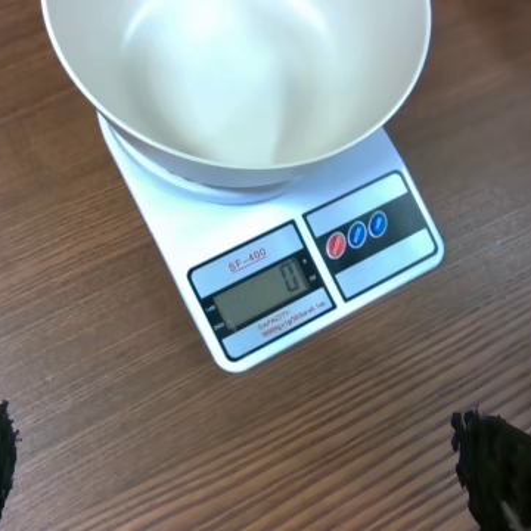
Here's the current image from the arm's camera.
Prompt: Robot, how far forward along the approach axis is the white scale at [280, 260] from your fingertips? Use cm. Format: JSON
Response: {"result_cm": 16.9}

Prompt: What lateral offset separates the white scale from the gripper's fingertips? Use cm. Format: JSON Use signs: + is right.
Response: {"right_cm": 1.9}

